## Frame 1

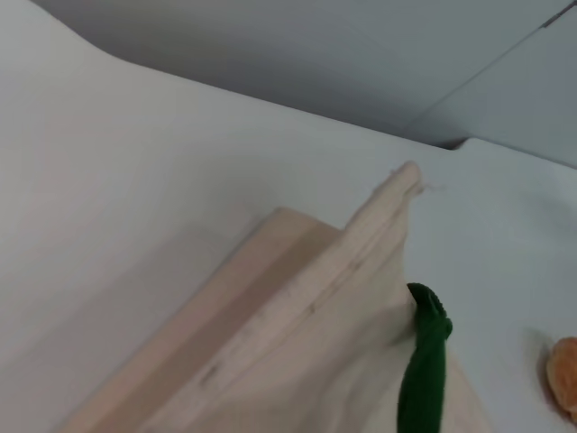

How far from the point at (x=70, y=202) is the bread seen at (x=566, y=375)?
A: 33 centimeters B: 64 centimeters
A: 33 centimeters
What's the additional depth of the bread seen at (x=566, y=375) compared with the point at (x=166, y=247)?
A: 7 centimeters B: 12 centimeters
B: 12 centimeters
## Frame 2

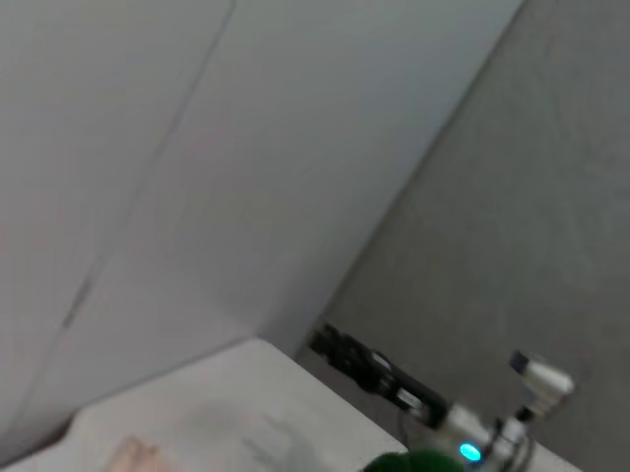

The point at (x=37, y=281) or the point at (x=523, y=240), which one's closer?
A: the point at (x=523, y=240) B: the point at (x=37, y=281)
B: the point at (x=37, y=281)
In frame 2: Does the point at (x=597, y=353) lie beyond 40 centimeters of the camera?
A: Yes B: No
A: Yes
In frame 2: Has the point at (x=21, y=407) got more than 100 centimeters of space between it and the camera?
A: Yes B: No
B: No
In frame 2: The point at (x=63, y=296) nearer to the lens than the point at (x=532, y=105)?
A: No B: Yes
B: Yes
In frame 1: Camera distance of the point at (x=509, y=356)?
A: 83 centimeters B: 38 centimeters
B: 38 centimeters
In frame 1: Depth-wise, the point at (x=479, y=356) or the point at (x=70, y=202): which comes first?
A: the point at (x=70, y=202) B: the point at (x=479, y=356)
A: the point at (x=70, y=202)
